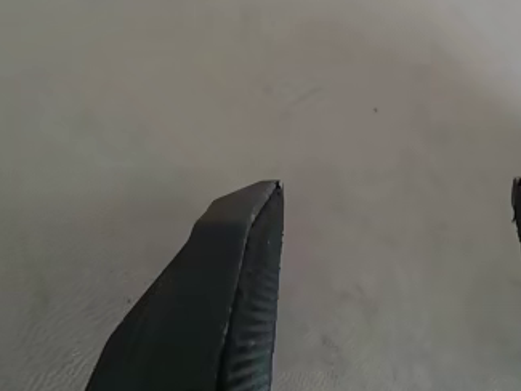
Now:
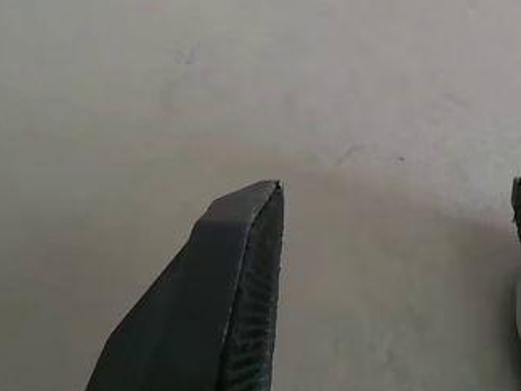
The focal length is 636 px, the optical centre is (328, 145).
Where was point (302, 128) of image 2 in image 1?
[296, 79]
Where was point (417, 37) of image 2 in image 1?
[426, 11]
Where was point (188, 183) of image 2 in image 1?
[164, 112]
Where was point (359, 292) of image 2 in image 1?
[337, 262]
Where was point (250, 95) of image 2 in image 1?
[245, 33]
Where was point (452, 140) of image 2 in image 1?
[450, 121]
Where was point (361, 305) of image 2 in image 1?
[337, 276]
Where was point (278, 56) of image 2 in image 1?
out of view
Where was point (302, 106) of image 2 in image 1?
[299, 56]
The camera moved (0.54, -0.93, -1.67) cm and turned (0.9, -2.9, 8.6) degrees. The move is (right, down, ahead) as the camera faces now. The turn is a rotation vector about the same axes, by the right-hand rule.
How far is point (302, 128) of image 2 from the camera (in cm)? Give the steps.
Match in image 1: (296, 79)
Lens distortion: small
With the camera's turn undone = (296, 79) rotated by (-0.9, 2.9, -8.6) degrees = (319, 92)
Shift in y = 92 − 128 = -36 px
Pixels from centre = 92 − 145 = -53 px
Depth = (focal length × move down − pixels from centre × move ahead) ÷ shift = (636 × (-0.93) − (-53) × (-1.67)) ÷ (-36) = (-591.48 − 88.51) ÷ (-36) = -679.99 ÷ (-36) = 18.9 cm
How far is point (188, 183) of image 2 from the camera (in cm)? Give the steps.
Match in image 1: (164, 112)
Lens distortion: small
With the camera's turn undone = (164, 112) rotated by (-0.9, 2.9, -8.6) degrees = (196, 144)
Shift in y = 144 − 183 = -39 px
Pixels from centre = 144 − 145 = -1 px
Depth = (focal length × move down − pixels from centre × move ahead) ÷ shift = (636 × (-0.93) − (-1) × (-1.67)) ÷ (-39) = (-591.48 − 1.67) ÷ (-39) = -593.15 ÷ (-39) = 15.2 cm
